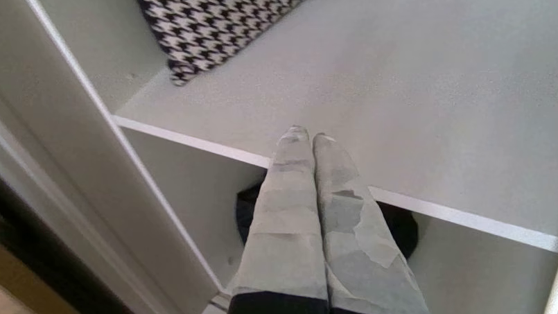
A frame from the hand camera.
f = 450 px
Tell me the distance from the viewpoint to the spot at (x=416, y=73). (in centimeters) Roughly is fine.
45 cm.
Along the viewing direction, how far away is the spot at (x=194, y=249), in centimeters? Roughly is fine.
75 cm.
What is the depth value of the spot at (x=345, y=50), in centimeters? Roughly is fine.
51 cm.
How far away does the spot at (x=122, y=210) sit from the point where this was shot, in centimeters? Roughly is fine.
63 cm.
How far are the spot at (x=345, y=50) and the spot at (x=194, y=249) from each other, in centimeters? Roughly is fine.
43 cm.
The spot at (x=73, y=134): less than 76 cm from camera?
Yes.
